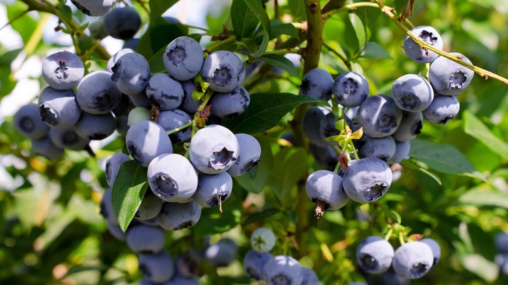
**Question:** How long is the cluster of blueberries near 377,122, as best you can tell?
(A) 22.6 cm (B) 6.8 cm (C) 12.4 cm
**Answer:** B

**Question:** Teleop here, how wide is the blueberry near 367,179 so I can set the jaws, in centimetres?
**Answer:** 1.6 cm

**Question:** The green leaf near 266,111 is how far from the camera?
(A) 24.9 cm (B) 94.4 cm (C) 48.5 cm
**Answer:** A

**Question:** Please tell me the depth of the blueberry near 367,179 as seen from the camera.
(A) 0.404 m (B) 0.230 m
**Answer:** B

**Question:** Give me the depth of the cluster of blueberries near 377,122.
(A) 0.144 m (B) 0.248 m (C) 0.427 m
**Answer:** B

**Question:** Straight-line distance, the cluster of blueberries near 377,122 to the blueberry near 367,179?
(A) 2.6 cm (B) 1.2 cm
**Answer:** A

